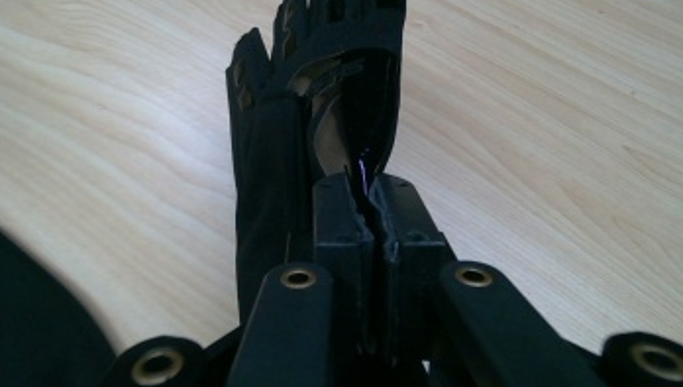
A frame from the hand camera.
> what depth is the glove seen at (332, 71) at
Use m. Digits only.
0.120
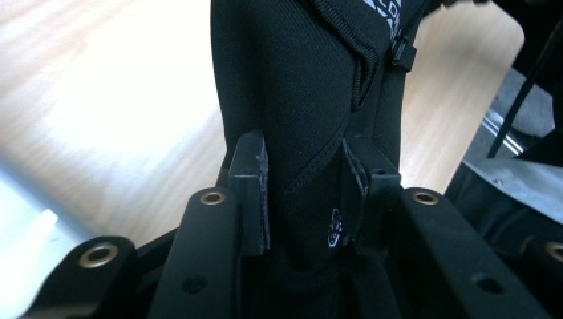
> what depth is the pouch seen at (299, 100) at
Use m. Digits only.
0.086
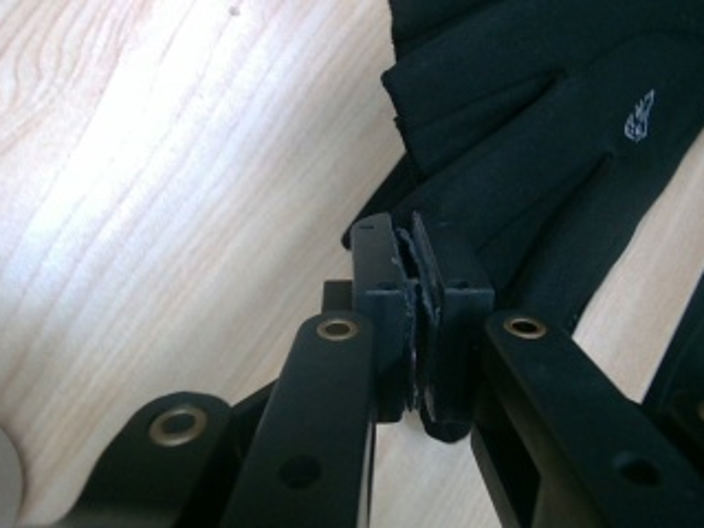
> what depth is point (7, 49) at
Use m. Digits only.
0.186
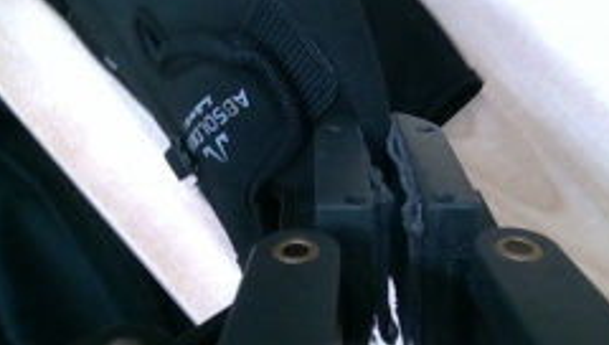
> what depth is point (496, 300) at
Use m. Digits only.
0.063
